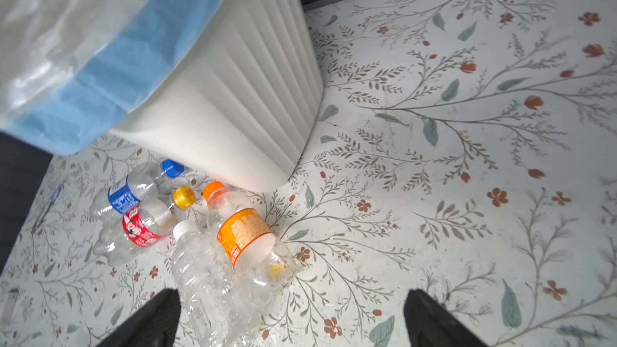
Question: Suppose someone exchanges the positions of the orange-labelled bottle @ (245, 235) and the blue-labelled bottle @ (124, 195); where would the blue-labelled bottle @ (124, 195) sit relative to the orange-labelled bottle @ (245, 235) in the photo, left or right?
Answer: right

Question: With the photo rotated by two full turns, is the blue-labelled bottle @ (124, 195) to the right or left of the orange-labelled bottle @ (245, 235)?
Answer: left

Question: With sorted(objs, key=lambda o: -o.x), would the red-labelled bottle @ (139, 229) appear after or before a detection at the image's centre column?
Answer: after

